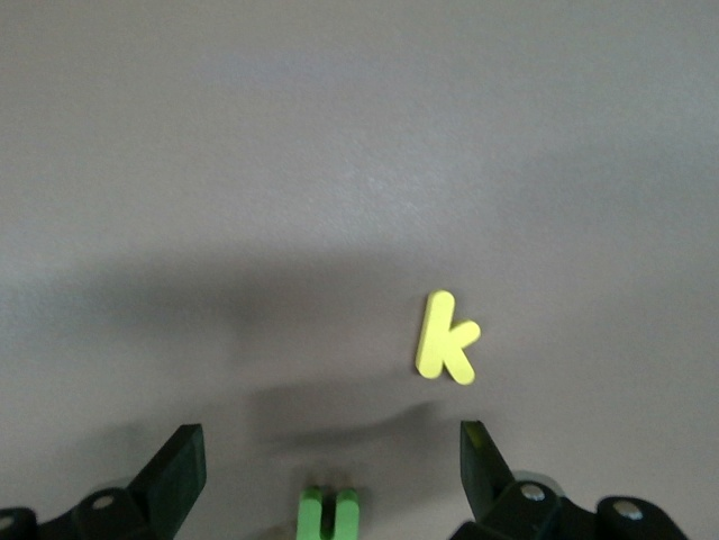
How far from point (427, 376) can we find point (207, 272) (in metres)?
0.091

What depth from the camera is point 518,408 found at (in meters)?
0.176

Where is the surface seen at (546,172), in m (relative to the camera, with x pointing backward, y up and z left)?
(-0.170, 0.039, -0.073)

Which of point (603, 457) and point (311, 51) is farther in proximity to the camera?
point (603, 457)

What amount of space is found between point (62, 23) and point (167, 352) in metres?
0.123

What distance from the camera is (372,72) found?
162 millimetres

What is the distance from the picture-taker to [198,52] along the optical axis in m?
0.157

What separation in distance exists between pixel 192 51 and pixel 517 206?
0.135 metres

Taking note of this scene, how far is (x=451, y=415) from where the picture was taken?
0.173 meters

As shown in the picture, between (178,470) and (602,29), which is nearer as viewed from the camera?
(178,470)

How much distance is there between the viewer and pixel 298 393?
168 mm

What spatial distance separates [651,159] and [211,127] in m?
0.173

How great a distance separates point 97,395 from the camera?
0.161 metres

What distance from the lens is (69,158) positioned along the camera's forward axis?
0.509ft

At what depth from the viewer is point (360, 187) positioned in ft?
0.540

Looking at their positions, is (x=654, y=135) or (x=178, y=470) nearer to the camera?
(x=178, y=470)

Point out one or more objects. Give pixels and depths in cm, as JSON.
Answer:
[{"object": "green letter", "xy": [346, 518], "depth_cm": 16.5}]

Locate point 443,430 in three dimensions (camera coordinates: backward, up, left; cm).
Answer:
(-17.4, -6.3, -3.3)
